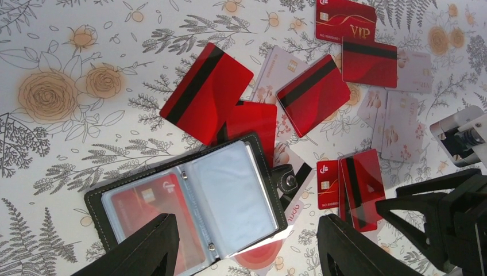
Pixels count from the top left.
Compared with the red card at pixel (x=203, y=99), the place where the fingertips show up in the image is lower.
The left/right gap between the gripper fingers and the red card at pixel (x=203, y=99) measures 4 cm left.
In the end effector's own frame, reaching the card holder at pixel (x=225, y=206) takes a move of 2 cm left, 8 cm down and 11 cm forward.
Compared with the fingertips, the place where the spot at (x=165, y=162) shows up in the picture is higher.
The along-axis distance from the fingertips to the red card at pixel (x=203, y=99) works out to 15 cm.
